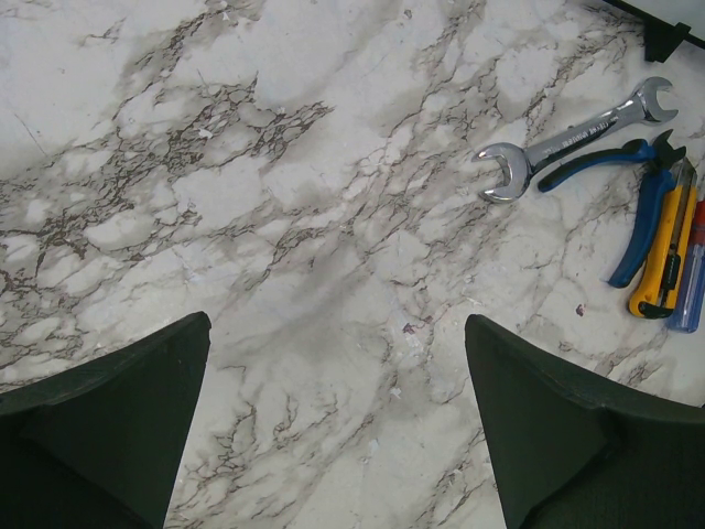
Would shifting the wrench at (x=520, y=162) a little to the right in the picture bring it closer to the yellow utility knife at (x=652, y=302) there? yes
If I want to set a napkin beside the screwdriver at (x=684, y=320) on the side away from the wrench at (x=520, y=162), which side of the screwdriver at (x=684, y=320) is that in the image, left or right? right
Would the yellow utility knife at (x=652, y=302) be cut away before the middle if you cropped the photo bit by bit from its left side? no
